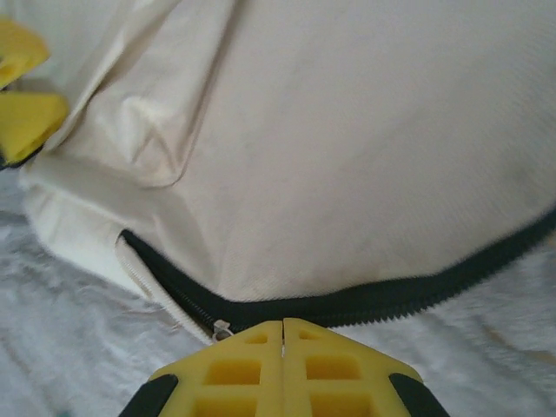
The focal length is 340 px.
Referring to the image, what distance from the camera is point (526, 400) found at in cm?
14.3

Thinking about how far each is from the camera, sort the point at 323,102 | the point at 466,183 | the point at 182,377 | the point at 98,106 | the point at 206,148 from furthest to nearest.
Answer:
the point at 98,106, the point at 206,148, the point at 323,102, the point at 466,183, the point at 182,377

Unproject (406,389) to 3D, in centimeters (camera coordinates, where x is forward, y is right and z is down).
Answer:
(5.8, 2.2, 3.1)

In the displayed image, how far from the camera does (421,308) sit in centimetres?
15.9

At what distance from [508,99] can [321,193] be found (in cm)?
9.4

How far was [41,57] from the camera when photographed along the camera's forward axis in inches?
8.06

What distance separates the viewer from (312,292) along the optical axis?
17.9 cm

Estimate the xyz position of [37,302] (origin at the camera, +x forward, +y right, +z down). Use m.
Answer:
(0.301, -0.217, 0.084)

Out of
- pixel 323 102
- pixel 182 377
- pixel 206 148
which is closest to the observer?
pixel 182 377

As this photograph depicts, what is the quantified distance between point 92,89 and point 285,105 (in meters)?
0.166

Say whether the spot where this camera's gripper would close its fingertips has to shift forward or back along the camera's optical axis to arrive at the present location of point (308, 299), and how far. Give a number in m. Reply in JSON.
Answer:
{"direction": "forward", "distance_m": 0.082}

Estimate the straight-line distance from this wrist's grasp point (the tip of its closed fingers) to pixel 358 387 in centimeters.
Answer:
3.7

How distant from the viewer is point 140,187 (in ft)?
0.777

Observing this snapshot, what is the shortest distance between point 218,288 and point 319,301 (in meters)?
0.063

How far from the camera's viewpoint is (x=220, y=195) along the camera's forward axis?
212 millimetres

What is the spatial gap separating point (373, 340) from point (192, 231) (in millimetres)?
123

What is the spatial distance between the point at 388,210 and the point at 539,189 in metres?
0.064

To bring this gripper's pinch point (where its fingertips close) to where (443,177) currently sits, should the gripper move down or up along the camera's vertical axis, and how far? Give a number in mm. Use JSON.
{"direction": "up", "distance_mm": 50}

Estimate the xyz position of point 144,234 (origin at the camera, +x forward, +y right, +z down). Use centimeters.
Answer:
(21.1, -8.4, 1.6)

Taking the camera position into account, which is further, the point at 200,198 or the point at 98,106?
the point at 98,106

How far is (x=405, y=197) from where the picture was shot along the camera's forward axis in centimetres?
16.3

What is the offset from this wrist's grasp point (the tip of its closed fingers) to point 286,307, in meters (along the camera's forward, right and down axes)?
(0.084, 0.003, 0.016)

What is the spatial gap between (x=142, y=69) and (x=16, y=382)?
0.300 meters

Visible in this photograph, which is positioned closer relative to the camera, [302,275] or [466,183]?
[466,183]

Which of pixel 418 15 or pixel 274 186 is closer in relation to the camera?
pixel 418 15

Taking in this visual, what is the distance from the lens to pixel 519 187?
0.486 feet

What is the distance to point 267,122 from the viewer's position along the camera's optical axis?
0.196 metres
